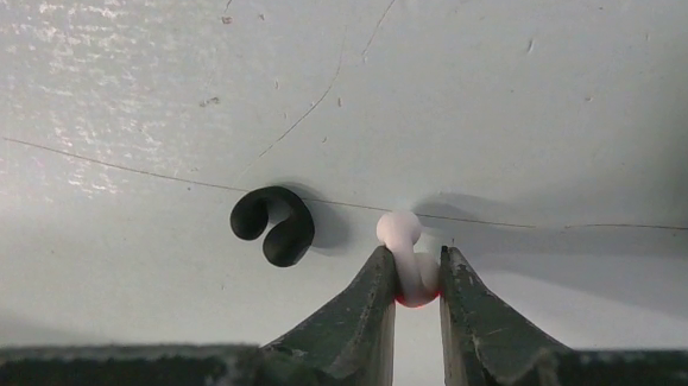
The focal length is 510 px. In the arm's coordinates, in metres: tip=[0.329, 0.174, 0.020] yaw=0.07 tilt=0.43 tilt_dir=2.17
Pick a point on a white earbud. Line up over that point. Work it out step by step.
White earbud: at (399, 228)
Where the gripper would land: (418, 256)
Error right in the image ≈ -0.007 m
Error up in the image ≈ 0.006 m
Image right, in the arm's axes = (cos(yaw), sin(yaw)) = (cos(0.07), sin(0.07)) = (0.998, 0.070)
Image up, in the arm's axes = (-sin(yaw), cos(yaw)) = (-0.070, 0.998)
Move = error right · image right + error up · image up = -0.007 · (0.998, 0.070) + 0.006 · (-0.070, 0.998) = (-0.007, 0.005) m
Target = tip + move = (0.329, 0.174) + (-0.007, 0.005) = (0.322, 0.179) m
Distance to move = √((-0.007)² + 0.005²) = 0.009 m
Already lined up (within 0.02 m)? 0.009 < 0.02, so yes
